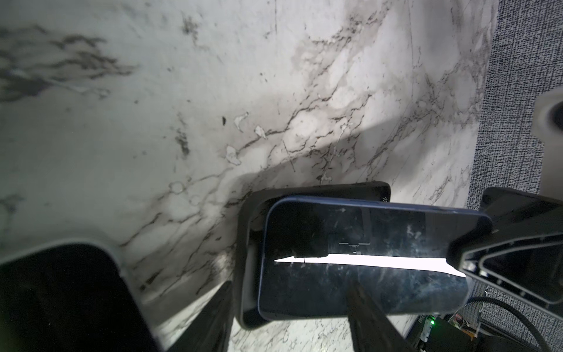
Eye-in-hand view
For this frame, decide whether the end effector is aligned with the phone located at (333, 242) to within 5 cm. Yep
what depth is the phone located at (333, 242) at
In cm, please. 10.7
